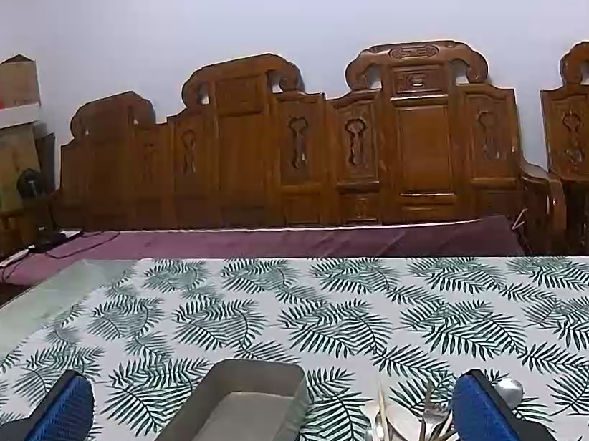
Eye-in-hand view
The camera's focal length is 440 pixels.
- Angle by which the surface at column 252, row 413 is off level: 1°
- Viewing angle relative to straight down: 74°
